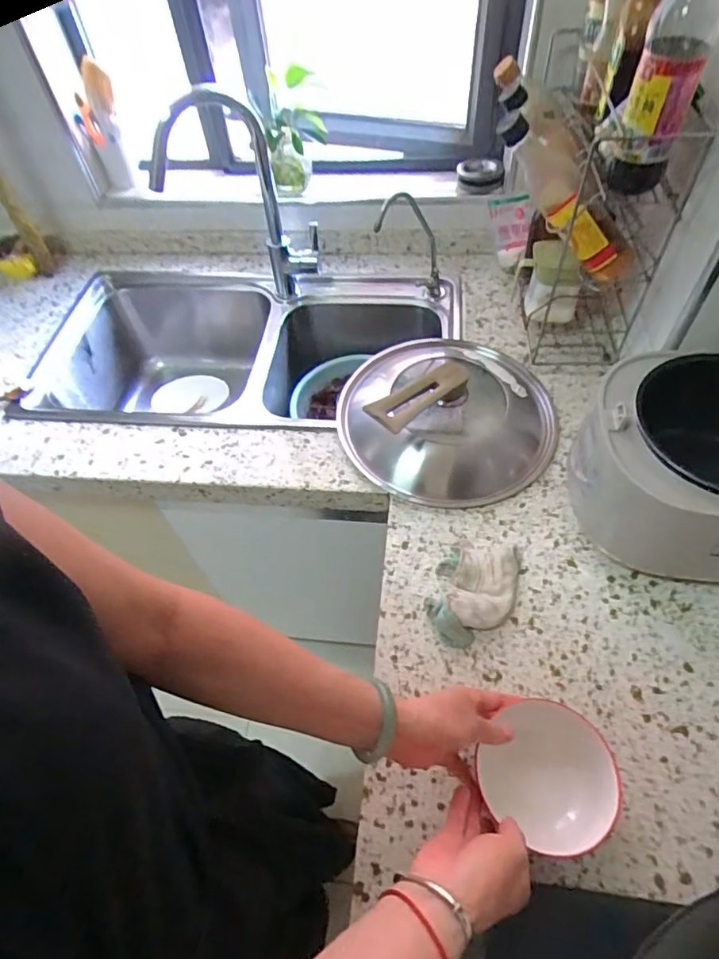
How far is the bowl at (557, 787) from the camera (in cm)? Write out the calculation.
Edges: (548, 700), (548, 857)
Physical size ≈ 14.7 cm
Size in the image = 857 - 700 = 157 px
Focal length ≈ 530 px
Distance from the camera = focal length * physical size / size in the image = 530 * 14.7 / 157 = 49.6 cm
